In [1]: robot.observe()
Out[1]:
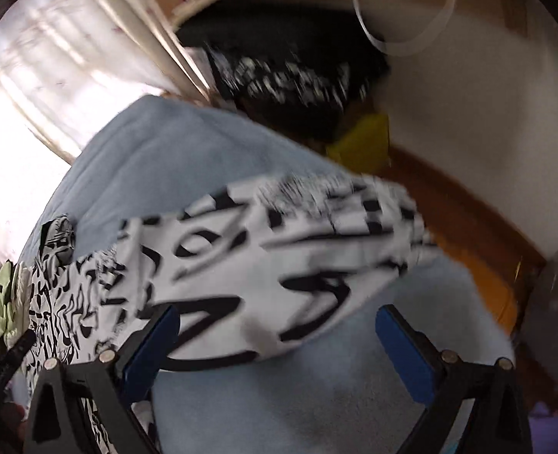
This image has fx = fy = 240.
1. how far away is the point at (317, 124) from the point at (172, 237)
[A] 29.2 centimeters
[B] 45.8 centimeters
B
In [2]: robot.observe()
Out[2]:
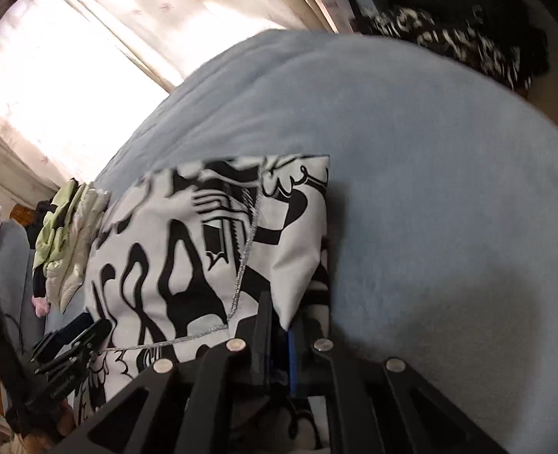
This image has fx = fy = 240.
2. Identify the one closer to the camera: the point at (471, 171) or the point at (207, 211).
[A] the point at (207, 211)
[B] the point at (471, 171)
B
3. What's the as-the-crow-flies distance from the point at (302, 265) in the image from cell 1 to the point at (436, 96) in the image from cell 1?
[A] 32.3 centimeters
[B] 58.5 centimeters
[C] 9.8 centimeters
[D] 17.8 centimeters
B
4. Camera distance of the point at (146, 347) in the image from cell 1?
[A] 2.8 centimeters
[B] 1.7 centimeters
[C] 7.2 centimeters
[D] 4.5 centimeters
C
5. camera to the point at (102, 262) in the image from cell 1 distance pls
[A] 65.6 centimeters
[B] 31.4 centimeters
B
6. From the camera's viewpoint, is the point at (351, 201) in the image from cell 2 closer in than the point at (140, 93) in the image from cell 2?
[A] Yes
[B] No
A
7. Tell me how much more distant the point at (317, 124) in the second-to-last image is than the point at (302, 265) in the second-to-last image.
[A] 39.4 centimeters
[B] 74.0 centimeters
A
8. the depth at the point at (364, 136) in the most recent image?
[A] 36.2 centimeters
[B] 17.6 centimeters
B
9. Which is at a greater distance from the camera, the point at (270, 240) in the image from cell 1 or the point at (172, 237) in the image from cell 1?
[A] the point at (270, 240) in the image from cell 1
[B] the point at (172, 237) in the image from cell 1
B
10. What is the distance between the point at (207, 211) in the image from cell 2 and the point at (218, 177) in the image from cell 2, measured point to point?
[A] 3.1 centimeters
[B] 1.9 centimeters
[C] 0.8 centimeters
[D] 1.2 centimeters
A
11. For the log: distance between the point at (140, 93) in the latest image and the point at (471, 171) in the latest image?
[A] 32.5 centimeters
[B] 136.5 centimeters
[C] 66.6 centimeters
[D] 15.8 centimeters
B
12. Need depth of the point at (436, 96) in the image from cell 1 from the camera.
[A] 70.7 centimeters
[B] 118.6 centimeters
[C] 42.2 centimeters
C
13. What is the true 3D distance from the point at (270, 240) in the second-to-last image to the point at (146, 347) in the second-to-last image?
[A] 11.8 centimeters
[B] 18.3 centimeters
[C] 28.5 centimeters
A
